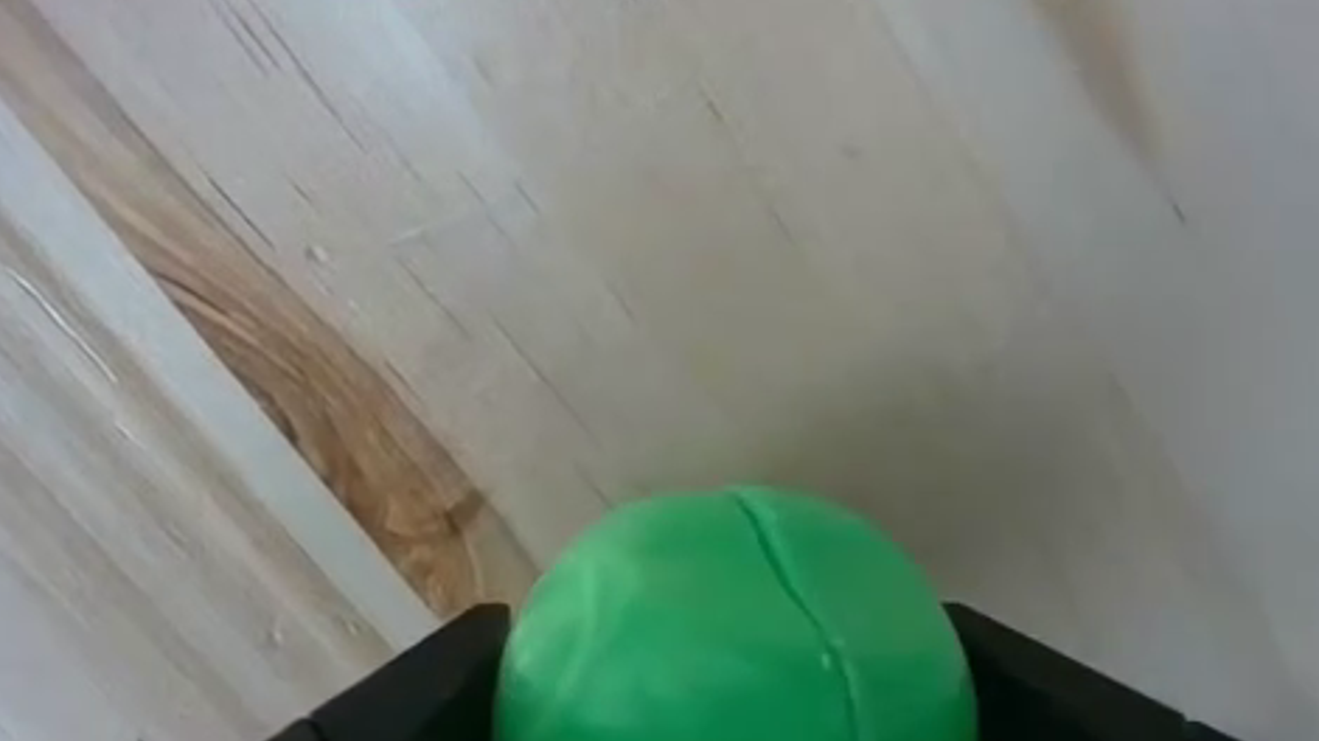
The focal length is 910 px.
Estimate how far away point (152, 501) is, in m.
0.116
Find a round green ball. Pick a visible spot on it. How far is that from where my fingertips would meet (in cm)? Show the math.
Where the fingertips would meet: at (736, 652), depth ≈ 11.0 cm
Round green ball: at (736, 700), depth ≈ 7.5 cm
Ahead = object depth - fingertip depth = 7.5 - 11.0 = -3.5 cm
Right of the fingertips ≈ -0.3 cm
Down from the fingertips ≈ -0.2 cm
Straight-line distance = sqrt(ahead^2 + right^2 + down^2) = sqrt((-3.5)^2 + (-0.3)^2 + (-0.2)^2) = 3.5 cm
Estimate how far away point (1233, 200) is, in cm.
10.9
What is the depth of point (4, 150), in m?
0.107
